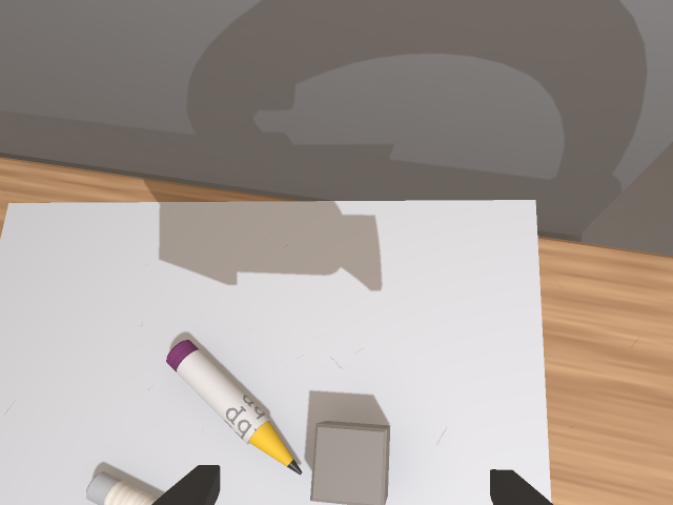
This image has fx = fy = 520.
Roughly how far is the surface at (419, 52) from the surface at (357, 262) in the actual scene? No need to be exact. Tell me briefly.
Answer: About 46 cm, straight-line.
If you measured straight from the marker at (228, 402) to the block at (350, 463) with a ruler, what would you get? No need to be exact. Tell me briefly.
Answer: My estimate is 7 cm.
Taking 60 cm as the threshold, is the marker at (228, 402) beyond it from the camera?
Answer: No.
